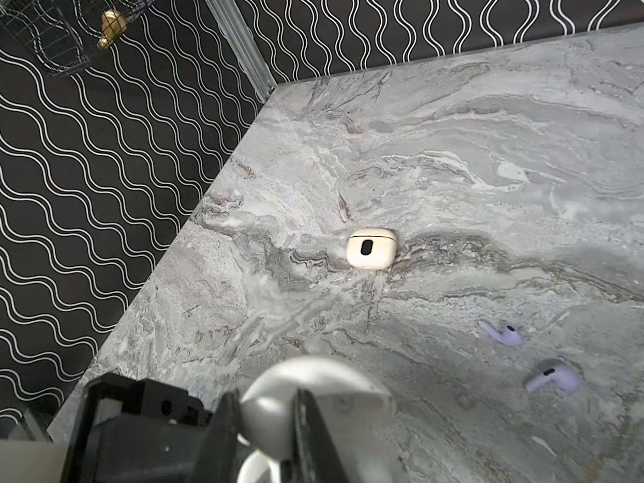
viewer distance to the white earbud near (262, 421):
8.3 centimetres.
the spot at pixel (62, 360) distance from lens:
50.6 centimetres.
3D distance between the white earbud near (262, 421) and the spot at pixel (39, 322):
56.8 centimetres.
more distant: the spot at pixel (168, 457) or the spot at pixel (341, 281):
The spot at pixel (341, 281).
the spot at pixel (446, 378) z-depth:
32.2 centimetres.
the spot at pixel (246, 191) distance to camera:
57.4 centimetres.
